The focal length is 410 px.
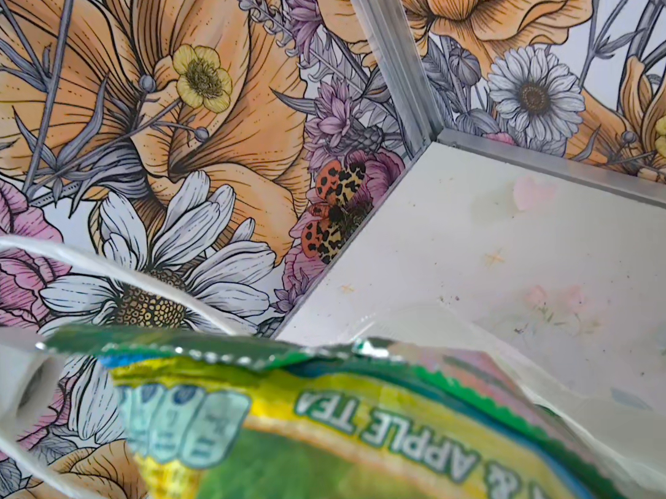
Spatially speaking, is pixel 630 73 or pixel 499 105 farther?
pixel 499 105

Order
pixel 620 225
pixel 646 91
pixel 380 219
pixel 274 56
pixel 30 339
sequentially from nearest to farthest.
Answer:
pixel 30 339 → pixel 646 91 → pixel 620 225 → pixel 274 56 → pixel 380 219

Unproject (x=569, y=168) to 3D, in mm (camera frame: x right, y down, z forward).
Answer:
(294, -92, 494)

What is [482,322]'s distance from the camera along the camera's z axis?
42.7 centimetres

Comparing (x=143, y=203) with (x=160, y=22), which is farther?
(x=143, y=203)

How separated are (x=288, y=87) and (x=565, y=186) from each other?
350 mm

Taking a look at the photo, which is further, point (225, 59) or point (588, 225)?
point (225, 59)

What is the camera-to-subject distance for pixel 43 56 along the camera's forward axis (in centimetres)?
41.4

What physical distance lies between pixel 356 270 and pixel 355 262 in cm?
1.4

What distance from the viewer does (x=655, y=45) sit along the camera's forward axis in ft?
1.15

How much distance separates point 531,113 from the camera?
0.51m

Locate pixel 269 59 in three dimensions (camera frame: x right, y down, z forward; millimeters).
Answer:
(-66, -196, 523)

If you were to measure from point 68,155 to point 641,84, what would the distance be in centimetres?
54.3

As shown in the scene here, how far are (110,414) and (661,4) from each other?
0.69 m

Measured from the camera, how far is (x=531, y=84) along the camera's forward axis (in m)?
0.49

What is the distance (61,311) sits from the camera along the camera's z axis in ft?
1.56

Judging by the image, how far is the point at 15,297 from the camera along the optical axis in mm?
450

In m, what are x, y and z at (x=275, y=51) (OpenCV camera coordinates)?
(-0.060, -0.206, 0.524)

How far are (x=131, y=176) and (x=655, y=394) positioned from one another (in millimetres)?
539

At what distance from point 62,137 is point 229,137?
15.7 cm

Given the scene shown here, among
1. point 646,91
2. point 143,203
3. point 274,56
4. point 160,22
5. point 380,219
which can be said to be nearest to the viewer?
point 646,91

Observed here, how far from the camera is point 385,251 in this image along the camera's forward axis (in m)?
0.56

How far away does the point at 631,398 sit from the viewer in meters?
0.31
